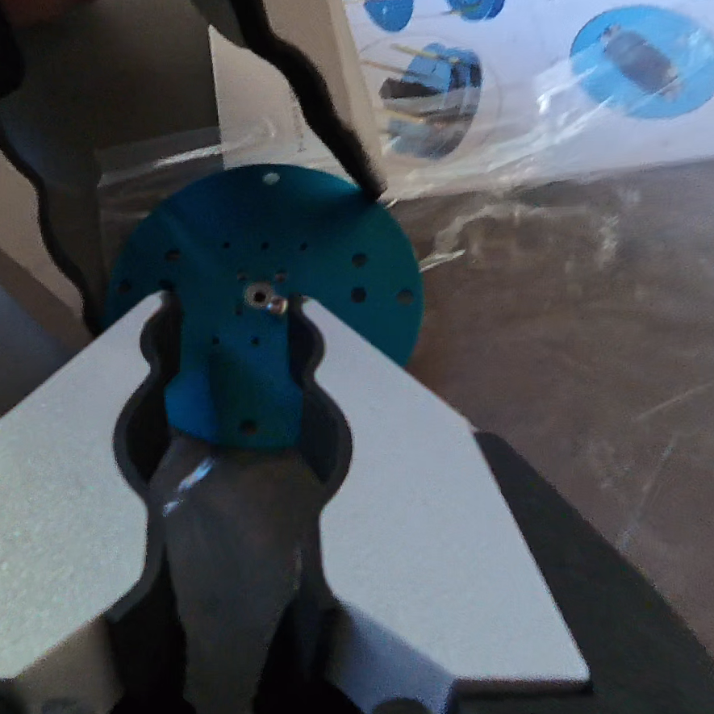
How much further from the lens than the surface at (303, 78) is the surface at (649, 169)? In cm, please. Answer: 4.0 cm
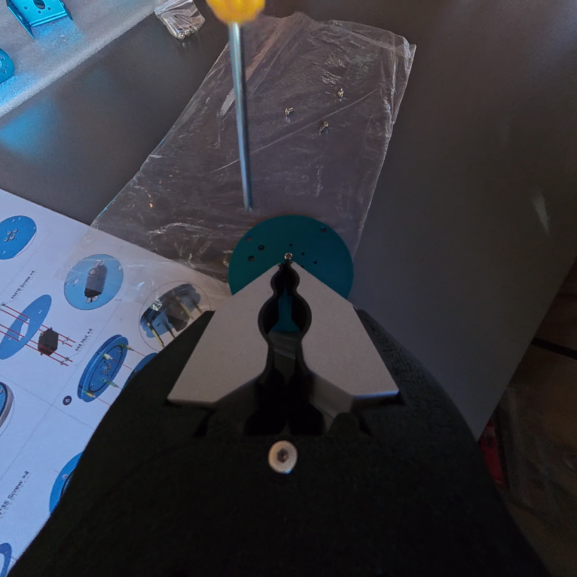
How much further from the lens than the surface at (443, 184) is the surface at (380, 72)? In cm, please. Answer: 3.7 cm
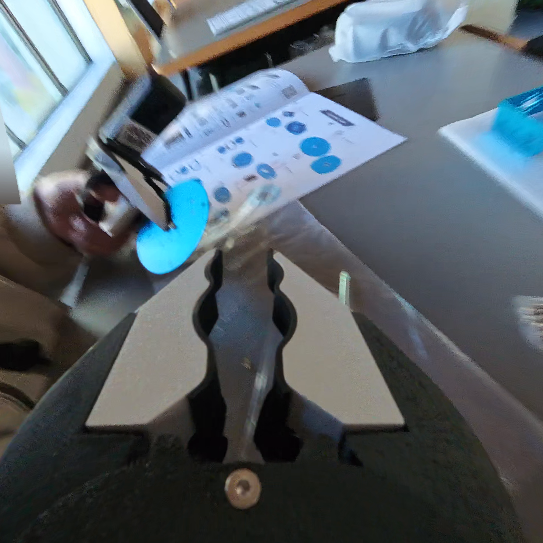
How much further from the lens than the surface at (23, 300) is the surface at (60, 7)? In cm, please. Answer: 309.4 cm
